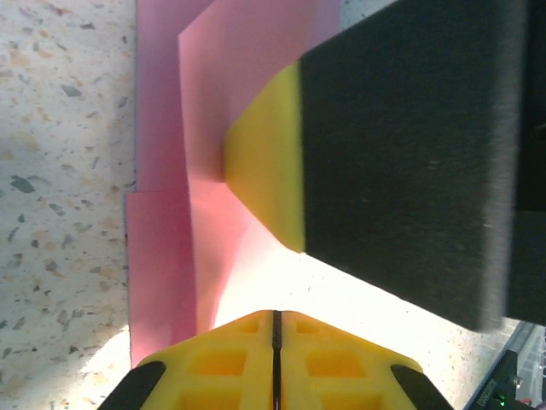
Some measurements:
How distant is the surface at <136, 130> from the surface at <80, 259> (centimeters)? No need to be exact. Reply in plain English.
Straight-line distance, the surface at <80, 259> to the surface at <136, 130>: 4 centimeters.
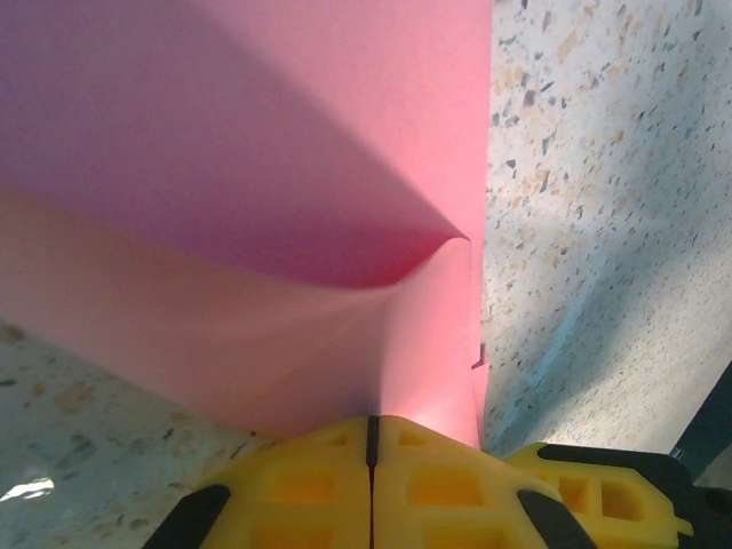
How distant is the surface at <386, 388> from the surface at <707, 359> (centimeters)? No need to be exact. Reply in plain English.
Straight-line distance, the surface at <707, 359> to the surface at <386, 388>: 40 centimeters.
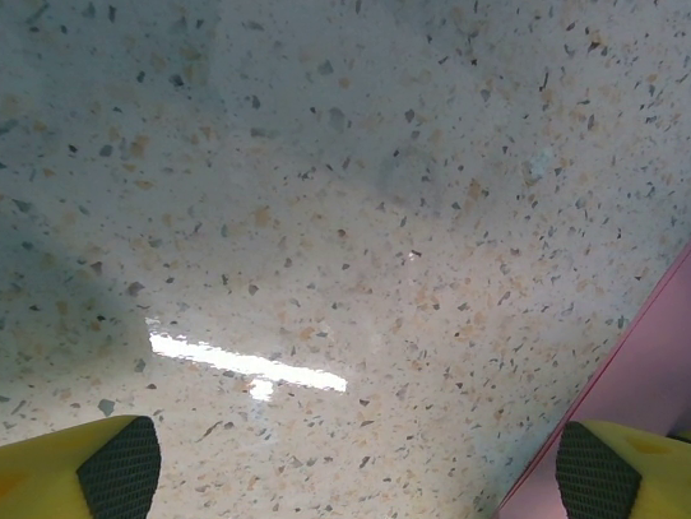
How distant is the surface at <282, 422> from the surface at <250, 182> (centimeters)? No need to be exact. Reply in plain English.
Straight-line distance, the surface at <250, 182> to the surface at <282, 422>: 6 centimeters.
